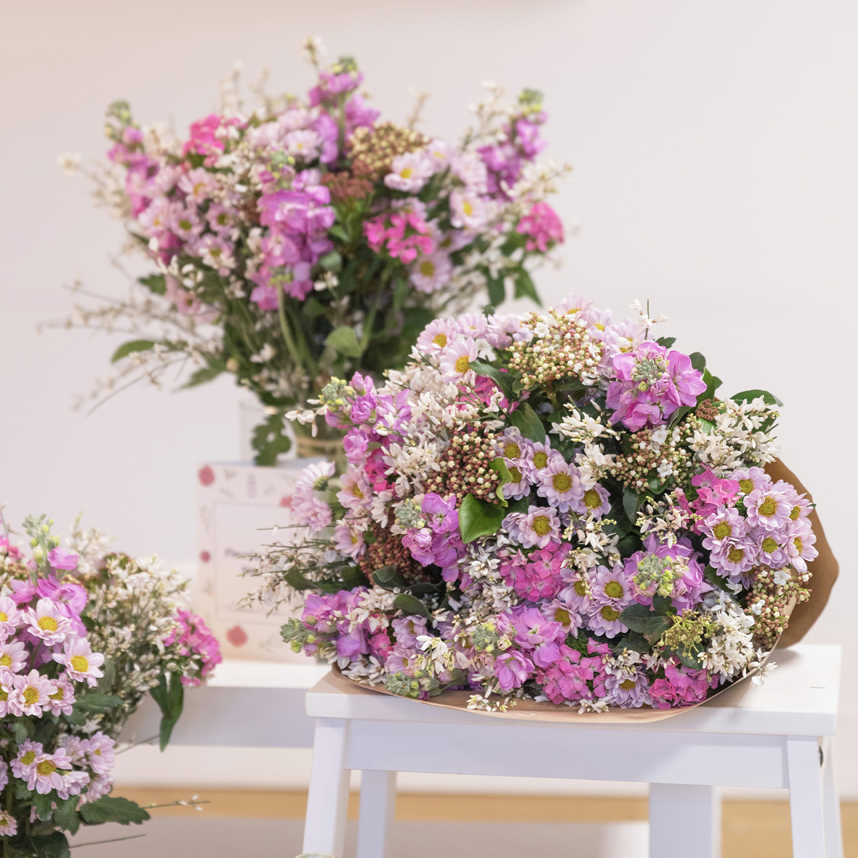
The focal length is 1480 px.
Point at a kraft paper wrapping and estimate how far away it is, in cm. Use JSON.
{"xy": [651, 715], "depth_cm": 91.7}
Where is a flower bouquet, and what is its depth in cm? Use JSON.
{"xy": [546, 520], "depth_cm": 92.8}
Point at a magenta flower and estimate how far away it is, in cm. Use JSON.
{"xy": [651, 385], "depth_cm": 90.5}
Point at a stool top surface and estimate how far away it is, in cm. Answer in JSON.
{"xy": [727, 712], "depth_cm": 93.9}
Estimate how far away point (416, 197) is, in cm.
131.3
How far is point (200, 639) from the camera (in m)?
1.218
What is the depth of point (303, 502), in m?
1.012
